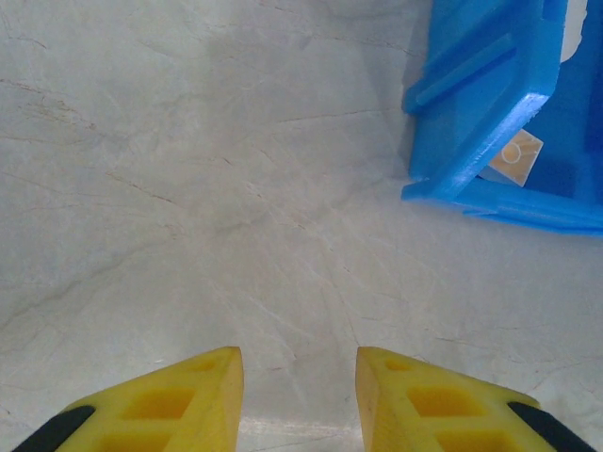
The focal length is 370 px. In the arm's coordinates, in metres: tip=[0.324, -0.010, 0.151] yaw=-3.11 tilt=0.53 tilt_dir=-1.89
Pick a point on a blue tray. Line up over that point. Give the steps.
Blue tray: pixel (495, 80)
Going straight down, the gripper lands at: (254, 294)
Error right in the picture ≈ 0.093 m
Error up in the picture ≈ 0.098 m
Picture right, in the arm's axes = (cos(yaw), sin(yaw)) = (cos(-3.11), sin(-3.11)) = (-1.000, -0.032)
Picture up, in the arm's axes = (-sin(yaw), cos(yaw)) = (0.032, -1.000)
Move = error right × picture right + error up × picture up = 0.093 × (-1.000, -0.032) + 0.098 × (0.032, -1.000) = (-0.090, -0.101) m
New position = tip + move = (0.324, -0.010) + (-0.090, -0.101) = (0.234, -0.111) m
Length of the move = √((-0.090)² + (-0.101)²) = 0.135 m
Lined up already (within 0.02 m)? 0.135 ≥ 0.02, so no
